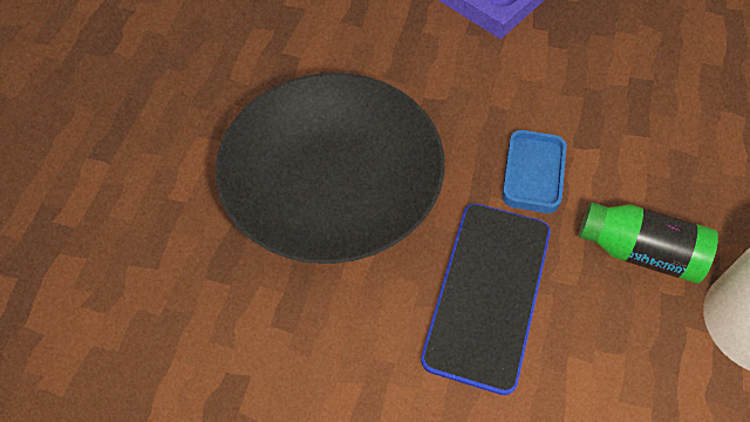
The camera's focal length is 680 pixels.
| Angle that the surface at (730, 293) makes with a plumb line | 0° |
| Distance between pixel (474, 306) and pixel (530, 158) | 15.4 centimetres |
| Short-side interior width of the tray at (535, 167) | 4.3 centimetres |
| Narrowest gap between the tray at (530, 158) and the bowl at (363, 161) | 5.9 centimetres |
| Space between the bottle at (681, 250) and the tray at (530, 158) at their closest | 2.2 centimetres |
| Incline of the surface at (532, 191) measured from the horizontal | 0° |
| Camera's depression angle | 60° |
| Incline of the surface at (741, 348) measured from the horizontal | 89° |
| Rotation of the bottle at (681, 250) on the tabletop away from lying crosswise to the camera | 21° |
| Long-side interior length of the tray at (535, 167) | 6.9 centimetres |
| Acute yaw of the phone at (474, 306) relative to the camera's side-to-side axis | 72° |
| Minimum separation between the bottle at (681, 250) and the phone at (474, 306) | 2.3 centimetres |
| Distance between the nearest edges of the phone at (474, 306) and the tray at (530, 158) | 0.9 centimetres |
